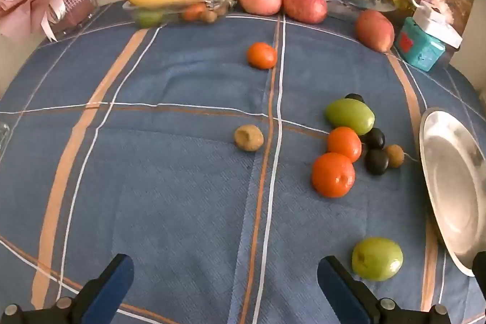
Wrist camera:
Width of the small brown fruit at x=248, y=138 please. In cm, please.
2.7 centimeters

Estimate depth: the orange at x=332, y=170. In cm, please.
16.8 centimeters

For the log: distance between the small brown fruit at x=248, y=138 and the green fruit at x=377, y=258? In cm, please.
15.4 centimeters

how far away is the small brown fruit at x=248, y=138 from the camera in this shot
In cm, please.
19.5 centimeters

